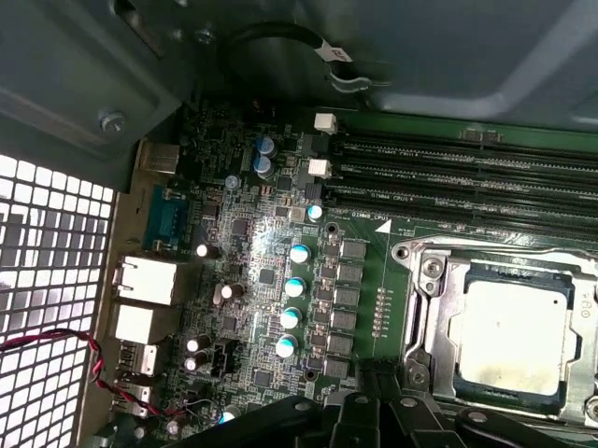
<question>From where this photo was taken, how far away is the cover at pixel (439, 309)?</question>
<answer>154 mm</answer>
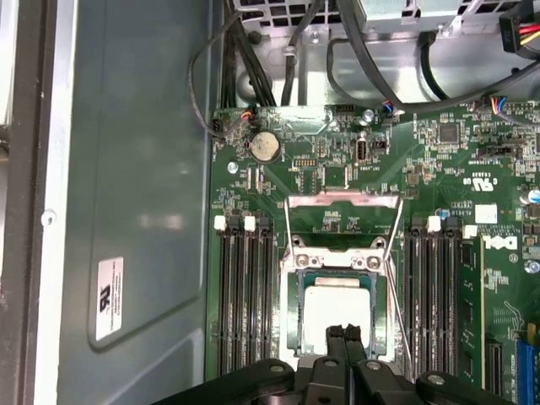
<question>From where this photo was taken, how far away is the green motherboard at pixel (337, 161)?</question>
<answer>228 mm</answer>
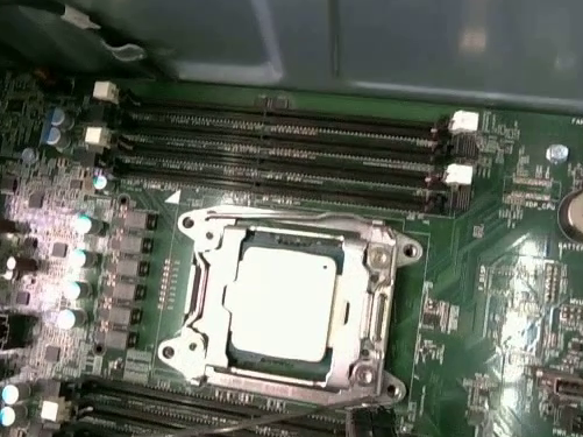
<question>From where this photo was taken, how far away is the cpu cover at pixel (378, 296)?</question>
<answer>180 mm</answer>
